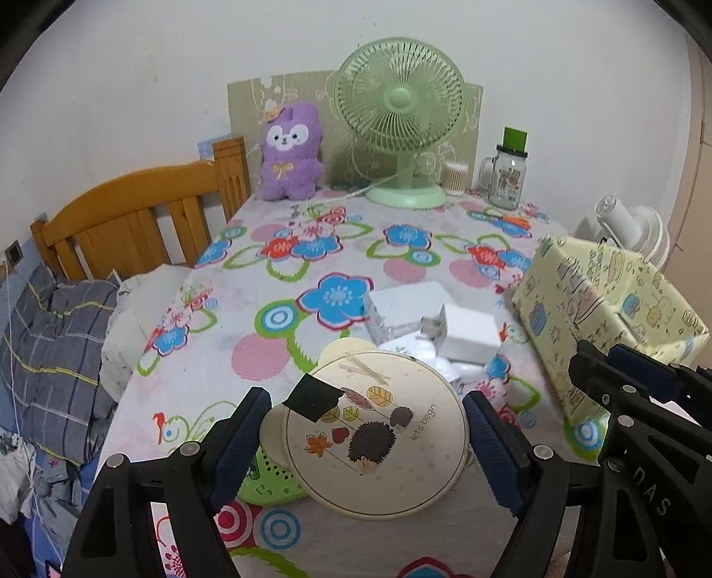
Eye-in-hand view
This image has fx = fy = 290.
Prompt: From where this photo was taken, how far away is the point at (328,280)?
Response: Approx. 34.2 centimeters

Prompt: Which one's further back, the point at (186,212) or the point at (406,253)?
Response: The point at (186,212)

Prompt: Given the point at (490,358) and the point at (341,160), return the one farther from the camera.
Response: The point at (341,160)

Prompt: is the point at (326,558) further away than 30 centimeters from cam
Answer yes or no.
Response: No

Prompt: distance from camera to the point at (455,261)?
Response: Approx. 37.6 centimeters

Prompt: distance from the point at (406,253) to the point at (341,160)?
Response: Approx. 37.4 centimeters

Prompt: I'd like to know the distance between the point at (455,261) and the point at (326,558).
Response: Approx. 36.4 centimeters

